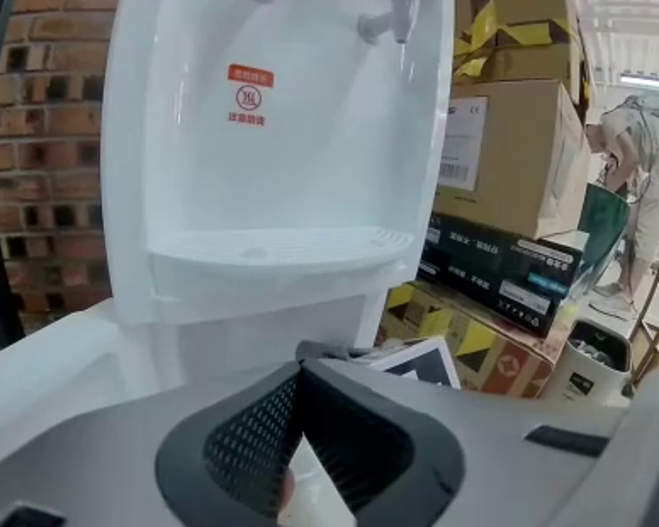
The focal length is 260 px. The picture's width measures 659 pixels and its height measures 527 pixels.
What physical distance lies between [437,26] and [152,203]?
0.989 feet

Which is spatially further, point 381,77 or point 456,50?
point 456,50

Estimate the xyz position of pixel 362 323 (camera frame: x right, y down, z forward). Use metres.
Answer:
(0.044, 0.080, 0.341)

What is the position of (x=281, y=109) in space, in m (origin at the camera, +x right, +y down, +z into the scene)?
(-0.035, -0.116, 0.169)

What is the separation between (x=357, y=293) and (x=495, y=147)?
0.302m

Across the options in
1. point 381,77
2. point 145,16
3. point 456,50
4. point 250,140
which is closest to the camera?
point 145,16

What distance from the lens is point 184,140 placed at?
0.465 feet

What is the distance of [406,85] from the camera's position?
0.709ft

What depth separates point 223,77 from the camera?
0.451ft

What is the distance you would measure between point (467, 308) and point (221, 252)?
436mm

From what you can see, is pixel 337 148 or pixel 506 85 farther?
pixel 506 85

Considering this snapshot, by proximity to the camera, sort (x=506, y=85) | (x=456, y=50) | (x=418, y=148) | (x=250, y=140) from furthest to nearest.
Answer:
(x=456, y=50) → (x=506, y=85) → (x=418, y=148) → (x=250, y=140)

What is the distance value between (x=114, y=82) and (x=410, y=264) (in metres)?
0.292

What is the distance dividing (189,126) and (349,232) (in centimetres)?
15.9

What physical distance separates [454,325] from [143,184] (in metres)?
0.479

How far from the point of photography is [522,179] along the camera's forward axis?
0.306 m

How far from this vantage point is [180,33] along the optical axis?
0.108 meters

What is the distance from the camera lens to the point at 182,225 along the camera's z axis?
161 mm

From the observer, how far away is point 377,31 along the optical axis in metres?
0.174

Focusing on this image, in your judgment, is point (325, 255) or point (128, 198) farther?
point (325, 255)

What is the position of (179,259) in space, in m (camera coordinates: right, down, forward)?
(-0.088, -0.001, 0.136)

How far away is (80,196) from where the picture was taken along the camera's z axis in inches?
13.04

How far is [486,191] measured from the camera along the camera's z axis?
1.141ft
